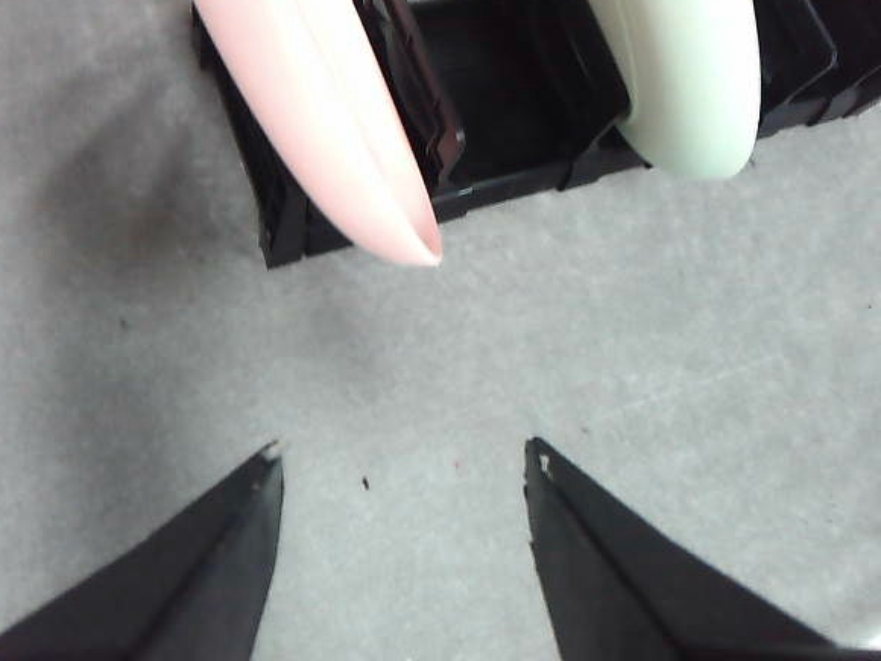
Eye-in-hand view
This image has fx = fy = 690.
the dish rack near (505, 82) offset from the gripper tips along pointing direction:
0.287 metres.
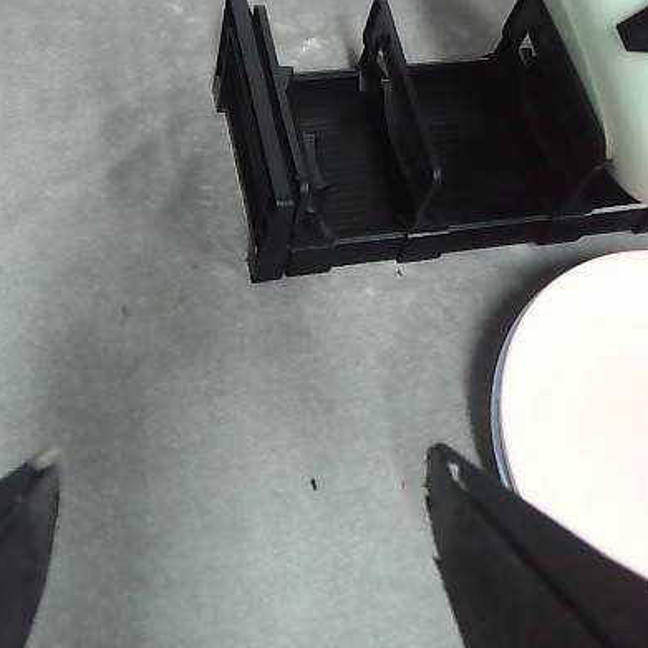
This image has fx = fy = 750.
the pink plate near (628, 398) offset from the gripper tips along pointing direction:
0.236 metres.
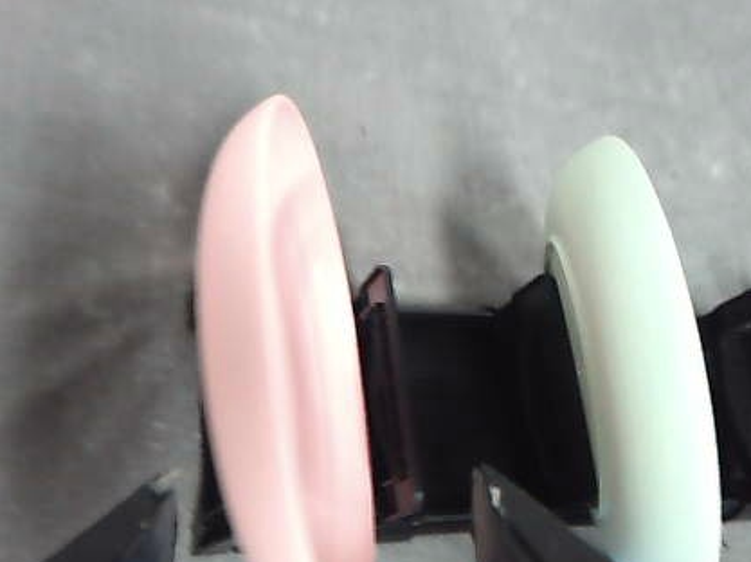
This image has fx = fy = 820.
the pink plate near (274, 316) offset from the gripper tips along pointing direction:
0.109 metres.
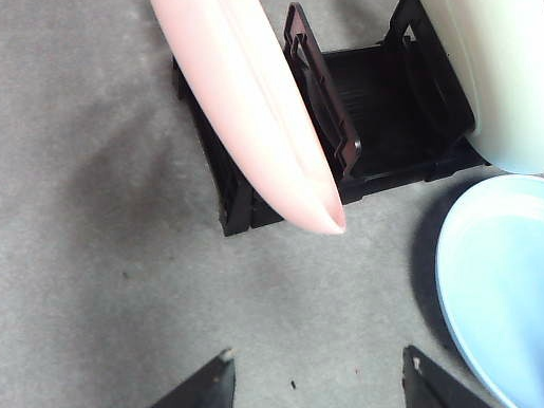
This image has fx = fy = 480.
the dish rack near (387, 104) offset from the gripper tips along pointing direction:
0.287 metres.
